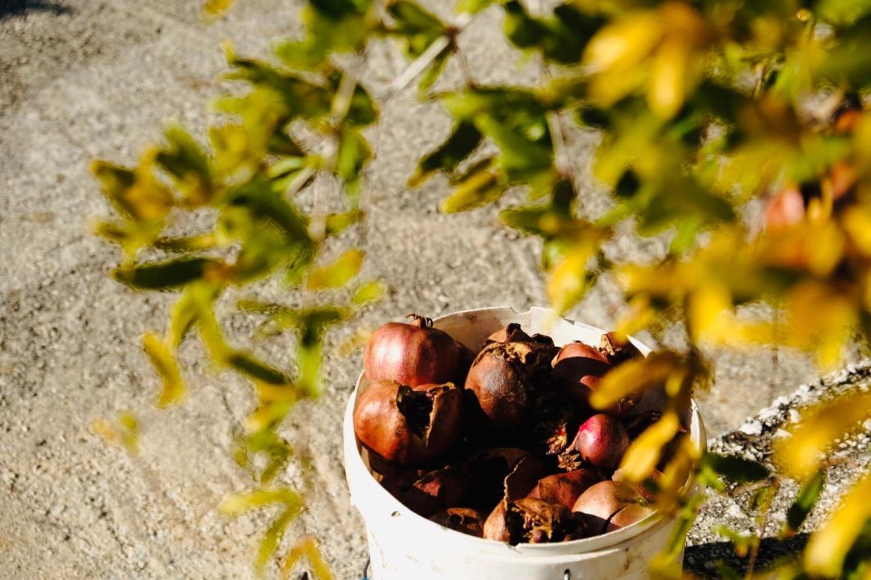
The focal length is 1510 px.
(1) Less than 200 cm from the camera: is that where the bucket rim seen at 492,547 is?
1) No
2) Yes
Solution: 2)
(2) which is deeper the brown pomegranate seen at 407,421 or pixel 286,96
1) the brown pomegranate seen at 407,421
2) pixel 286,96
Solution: 1)
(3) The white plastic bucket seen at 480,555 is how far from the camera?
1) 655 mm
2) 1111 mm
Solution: 2)
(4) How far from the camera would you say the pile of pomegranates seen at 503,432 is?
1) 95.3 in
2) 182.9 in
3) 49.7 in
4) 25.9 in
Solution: 3)
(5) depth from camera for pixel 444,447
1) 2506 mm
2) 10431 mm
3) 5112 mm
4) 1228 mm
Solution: 4)
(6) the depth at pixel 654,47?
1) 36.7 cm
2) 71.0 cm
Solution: 2)
